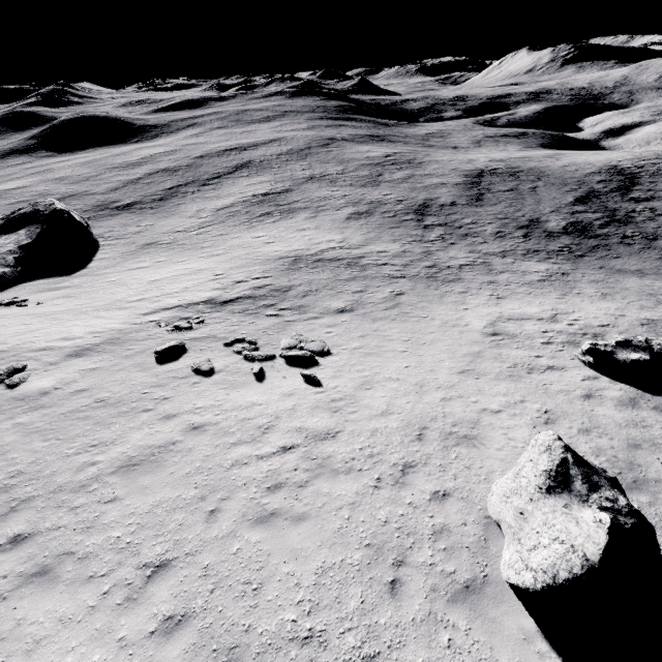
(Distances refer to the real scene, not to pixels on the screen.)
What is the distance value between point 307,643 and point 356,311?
1512 centimetres

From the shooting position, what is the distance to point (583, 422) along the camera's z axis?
1075cm

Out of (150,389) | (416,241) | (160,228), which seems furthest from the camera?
(160,228)

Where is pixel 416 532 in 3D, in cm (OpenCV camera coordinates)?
(183, 432, 711)

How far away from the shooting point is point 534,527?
5852 mm

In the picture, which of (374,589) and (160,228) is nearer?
(374,589)

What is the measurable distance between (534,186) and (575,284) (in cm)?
2631

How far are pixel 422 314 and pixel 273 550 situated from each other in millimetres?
14676

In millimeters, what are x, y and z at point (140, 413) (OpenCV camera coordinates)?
(-6167, 2657, 10695)

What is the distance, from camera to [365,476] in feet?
27.5

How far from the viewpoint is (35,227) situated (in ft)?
114

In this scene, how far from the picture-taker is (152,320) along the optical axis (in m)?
18.2

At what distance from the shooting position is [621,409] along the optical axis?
37.9 feet

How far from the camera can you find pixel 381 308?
19.4 meters

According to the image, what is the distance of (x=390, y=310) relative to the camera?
754 inches

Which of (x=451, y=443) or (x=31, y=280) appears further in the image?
(x=31, y=280)

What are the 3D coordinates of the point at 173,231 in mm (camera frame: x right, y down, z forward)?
(-19956, -12628, 41875)

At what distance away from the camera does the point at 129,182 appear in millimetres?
63938

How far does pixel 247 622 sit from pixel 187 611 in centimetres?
110

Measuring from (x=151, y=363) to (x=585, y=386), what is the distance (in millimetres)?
17402

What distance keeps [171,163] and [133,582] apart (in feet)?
278

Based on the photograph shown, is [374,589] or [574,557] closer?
[574,557]

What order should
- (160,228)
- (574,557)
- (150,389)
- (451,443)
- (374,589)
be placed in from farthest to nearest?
(160,228), (150,389), (451,443), (374,589), (574,557)
